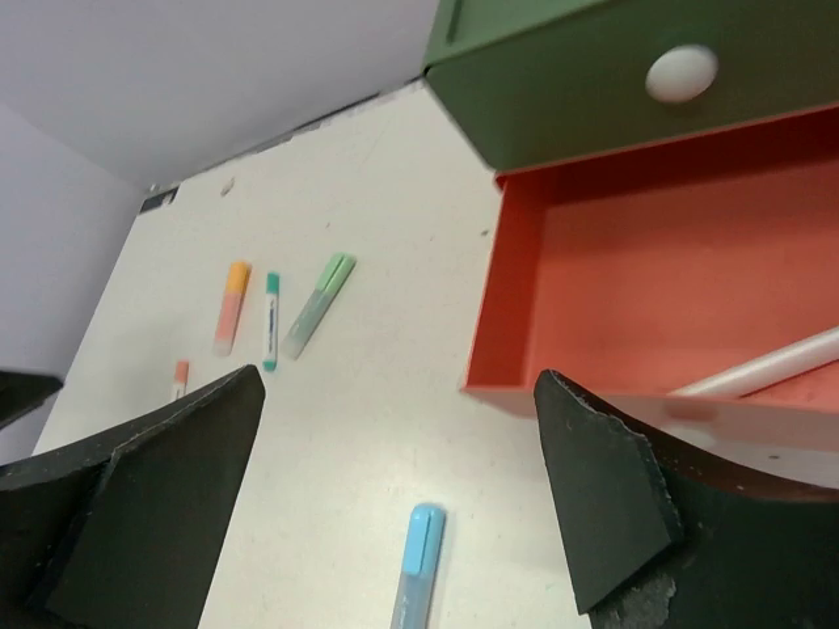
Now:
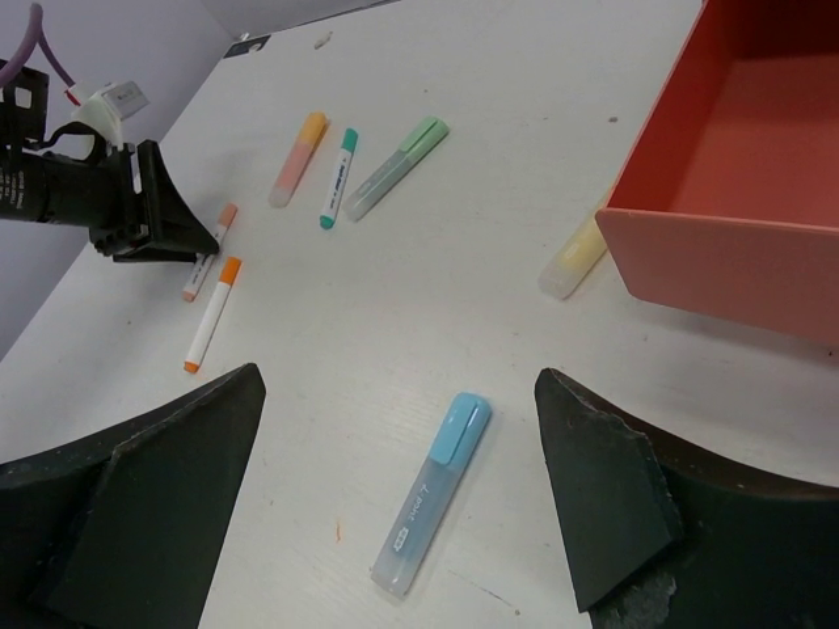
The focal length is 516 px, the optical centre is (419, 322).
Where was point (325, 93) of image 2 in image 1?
[241, 239]
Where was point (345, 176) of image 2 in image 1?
[276, 318]
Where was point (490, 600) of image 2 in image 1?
out of view
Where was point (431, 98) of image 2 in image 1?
[334, 232]
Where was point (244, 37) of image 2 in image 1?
[153, 188]
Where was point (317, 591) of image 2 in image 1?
out of view
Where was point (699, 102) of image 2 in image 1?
[525, 257]
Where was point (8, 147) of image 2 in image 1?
moved
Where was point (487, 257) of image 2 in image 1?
[411, 375]
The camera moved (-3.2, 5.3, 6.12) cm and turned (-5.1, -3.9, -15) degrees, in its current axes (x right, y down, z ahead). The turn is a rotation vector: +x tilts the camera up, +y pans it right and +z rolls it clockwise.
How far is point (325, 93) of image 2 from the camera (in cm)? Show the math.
In image 1: (241, 239)
Lens distortion: small
With the camera's turn undone = (241, 239) rotated by (5.1, 3.9, 15) degrees = (309, 154)
Shift in y = 154 - 93 = 61 px
Pixels from centre = 154 - 322 = -168 px
Depth = (focal length * move down - pixels from centre * move ahead) / shift = (516 * 5.3 - (-168) * 6.12) / 61 = (2734.8 - (-1028.16)) / 61 = 3762.96 / 61 = 61.7 cm
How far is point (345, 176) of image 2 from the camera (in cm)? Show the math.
In image 1: (276, 318)
Lens distortion: small
With the camera's turn undone = (276, 318) rotated by (5.1, 3.9, 15) degrees = (324, 241)
Shift in y = 241 - 176 = 65 px
Pixels from centre = 241 - 322 = -81 px
Depth = (focal length * move down - pixels from centre * move ahead) / shift = (516 * 5.3 - (-81) * 6.12) / 65 = (2734.8 - (-495.72)) / 65 = 3230.52 / 65 = 49.7 cm
